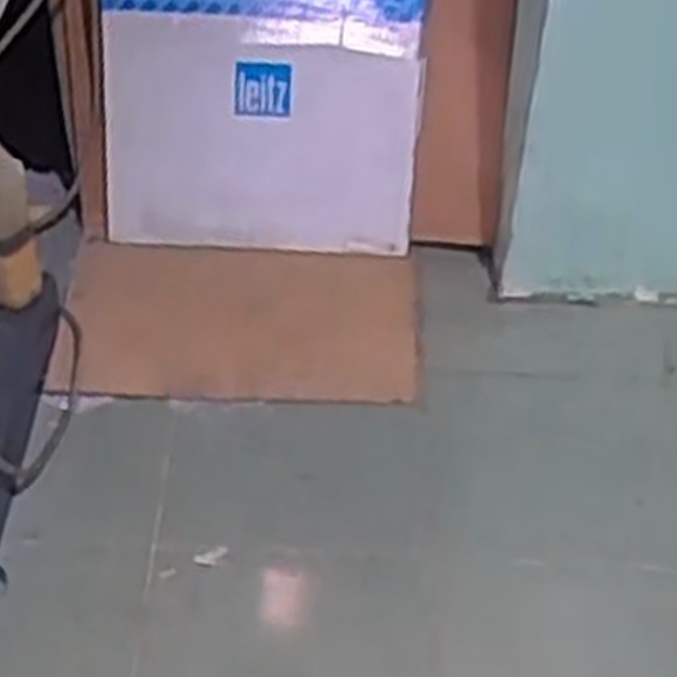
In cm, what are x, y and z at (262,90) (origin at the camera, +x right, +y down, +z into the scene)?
(-14.2, -45.2, 245.1)

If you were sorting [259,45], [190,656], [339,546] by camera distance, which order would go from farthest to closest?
[259,45]
[339,546]
[190,656]

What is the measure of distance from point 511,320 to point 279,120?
57.4 cm

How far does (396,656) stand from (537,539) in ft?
1.030

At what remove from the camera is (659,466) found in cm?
209.6

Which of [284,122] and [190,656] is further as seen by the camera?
[284,122]

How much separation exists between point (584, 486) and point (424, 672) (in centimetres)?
45.8

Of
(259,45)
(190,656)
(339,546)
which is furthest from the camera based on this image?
(259,45)

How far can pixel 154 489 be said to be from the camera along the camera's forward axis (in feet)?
6.628

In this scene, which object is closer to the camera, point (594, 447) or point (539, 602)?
point (539, 602)

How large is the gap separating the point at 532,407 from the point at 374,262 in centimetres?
45.8

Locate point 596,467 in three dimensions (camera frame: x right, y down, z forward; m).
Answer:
(0.418, 0.211, 2.098)

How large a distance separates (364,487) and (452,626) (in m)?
0.312

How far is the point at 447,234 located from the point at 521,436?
1.636ft

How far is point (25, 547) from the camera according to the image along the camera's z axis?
1899 millimetres

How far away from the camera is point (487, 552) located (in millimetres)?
1951

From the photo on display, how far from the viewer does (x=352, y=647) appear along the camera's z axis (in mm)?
1811

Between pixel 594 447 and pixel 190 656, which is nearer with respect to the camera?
pixel 190 656

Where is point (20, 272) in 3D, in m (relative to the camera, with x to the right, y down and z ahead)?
(-0.547, -0.112, 2.216)

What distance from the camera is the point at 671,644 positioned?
1.840m

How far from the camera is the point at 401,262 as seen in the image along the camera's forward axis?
2479mm

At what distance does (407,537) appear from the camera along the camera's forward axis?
1987 millimetres

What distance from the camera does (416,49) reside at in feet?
7.950
